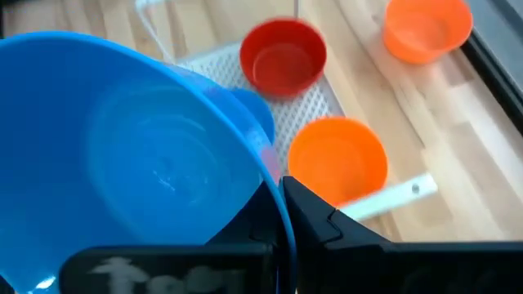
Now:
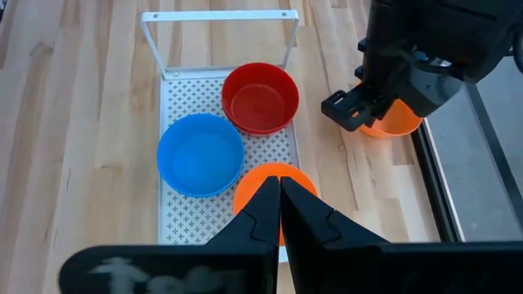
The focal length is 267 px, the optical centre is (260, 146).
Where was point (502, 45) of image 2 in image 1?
moved
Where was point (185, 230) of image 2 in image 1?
hidden
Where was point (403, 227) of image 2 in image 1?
[484, 152]
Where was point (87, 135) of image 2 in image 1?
hidden
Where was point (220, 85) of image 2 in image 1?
[235, 57]
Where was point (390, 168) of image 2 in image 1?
[447, 92]
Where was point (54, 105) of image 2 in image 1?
hidden
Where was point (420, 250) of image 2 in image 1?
on the gripper
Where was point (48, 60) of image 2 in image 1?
hidden
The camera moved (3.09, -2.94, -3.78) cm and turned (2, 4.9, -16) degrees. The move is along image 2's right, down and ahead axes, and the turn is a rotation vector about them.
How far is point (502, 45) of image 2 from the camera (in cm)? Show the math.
In image 1: it moved, so can't triangulate
Depth ≈ 22.5 cm
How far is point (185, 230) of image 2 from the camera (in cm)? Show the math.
In image 1: hidden, so can't triangulate
Depth ≈ 38.8 cm
